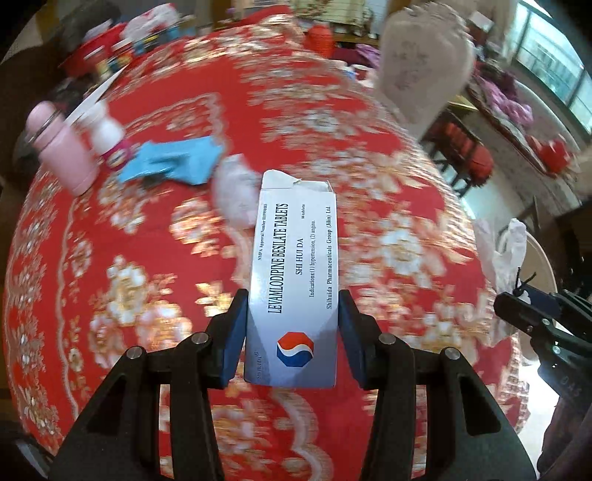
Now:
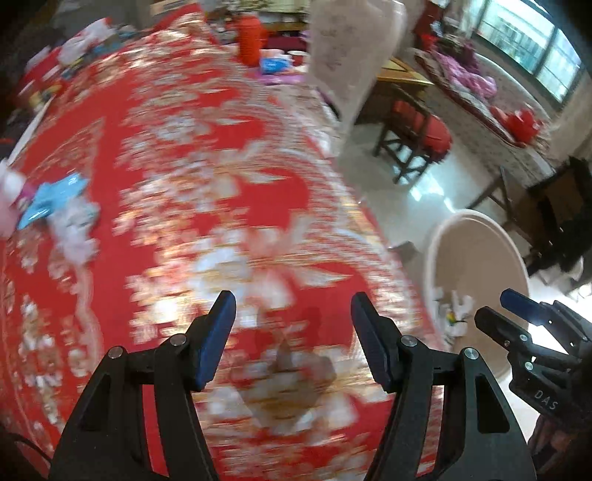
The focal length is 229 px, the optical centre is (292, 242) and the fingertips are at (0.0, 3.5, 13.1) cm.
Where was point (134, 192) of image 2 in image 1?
[303, 170]
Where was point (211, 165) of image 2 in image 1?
[371, 163]
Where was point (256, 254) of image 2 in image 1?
[422, 237]
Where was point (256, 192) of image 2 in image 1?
[413, 193]
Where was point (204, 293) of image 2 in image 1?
[391, 261]
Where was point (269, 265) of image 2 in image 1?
[431, 245]
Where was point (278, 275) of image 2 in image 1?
[436, 252]
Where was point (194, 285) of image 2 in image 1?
[383, 254]
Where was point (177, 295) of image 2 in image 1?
[370, 261]
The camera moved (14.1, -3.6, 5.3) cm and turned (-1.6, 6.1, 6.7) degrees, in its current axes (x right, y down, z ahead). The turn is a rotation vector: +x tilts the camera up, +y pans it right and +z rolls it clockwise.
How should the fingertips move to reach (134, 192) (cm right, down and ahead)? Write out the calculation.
In image 1: (303, 170)
Lens distortion: too large to triangulate
Estimated depth: about 19.6 cm
Right of the camera: about -16.7 cm
Down from the camera: about -5.2 cm
From the fingertips = (right, down, depth) - fingertips = (-16.7, -5.2, 19.6) - (0.0, 3.5, 13.1) = (-16.7, -8.7, 6.5) cm
Would closing now pinch that exact spot? no
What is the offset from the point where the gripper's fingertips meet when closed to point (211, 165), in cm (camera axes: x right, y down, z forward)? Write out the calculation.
In image 1: (371, 163)
Lens distortion: too large to triangulate
Estimated depth: about 21.3 cm
Right of the camera: about -8.2 cm
Down from the camera: about -7.8 cm
From the fingertips = (right, down, depth) - fingertips = (-8.2, -7.8, 21.3) - (0.0, 3.5, 13.1) = (-8.2, -11.3, 8.2) cm
Would closing now pinch that exact spot? no
